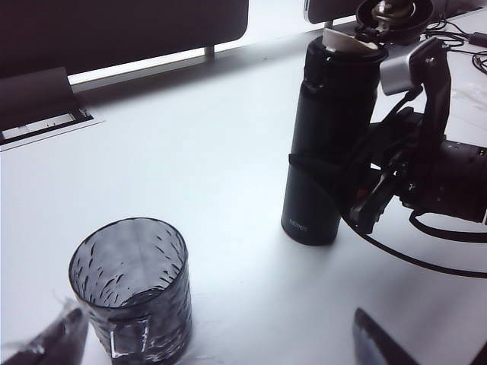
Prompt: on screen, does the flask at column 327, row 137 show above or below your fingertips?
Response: above

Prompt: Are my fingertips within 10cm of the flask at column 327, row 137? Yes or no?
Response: no

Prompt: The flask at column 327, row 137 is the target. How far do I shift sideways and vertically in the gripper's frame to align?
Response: right 7.3cm and down 2.8cm

